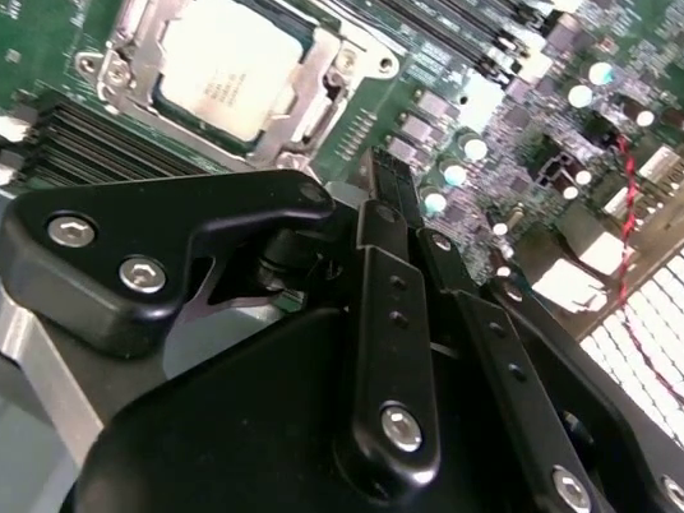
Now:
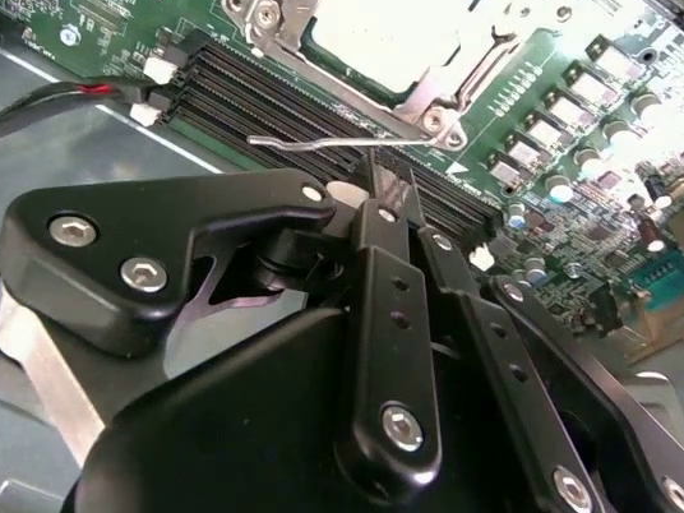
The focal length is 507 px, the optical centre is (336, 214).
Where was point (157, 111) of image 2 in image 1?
[12, 170]
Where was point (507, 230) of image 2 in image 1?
hidden
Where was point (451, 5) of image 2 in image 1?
[283, 59]
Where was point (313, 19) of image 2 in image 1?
[161, 76]
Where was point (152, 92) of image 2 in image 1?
[3, 149]
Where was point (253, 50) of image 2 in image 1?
[107, 107]
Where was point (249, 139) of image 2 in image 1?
hidden
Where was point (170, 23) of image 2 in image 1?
[25, 85]
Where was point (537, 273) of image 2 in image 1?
hidden
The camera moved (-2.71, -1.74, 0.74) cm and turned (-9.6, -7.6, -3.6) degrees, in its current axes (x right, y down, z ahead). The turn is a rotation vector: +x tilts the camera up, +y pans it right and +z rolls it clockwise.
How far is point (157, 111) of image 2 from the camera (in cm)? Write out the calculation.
Match in image 1: (12, 170)
Lens distortion: small
Corrected for the turn = (12, 170) rotated by (9.6, 7.6, 3.6) degrees = (97, 71)
Disparity in x = 97 − 157 = -60 px
Pixels from centre = 97 − 336 = -239 px
Depth = (focal length × move right − pixels from centre × move ahead) ÷ disparity = (507 × (-2.71) − (-239) × 0.74) ÷ (-60) = (-1373.97 − (-176.86)) ÷ (-60) = -1197.11 ÷ (-60) = 20.0 cm
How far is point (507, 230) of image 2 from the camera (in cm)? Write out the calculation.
Match in image 1: hidden, so can't triangulate
Estimated depth ≈ 21.0 cm
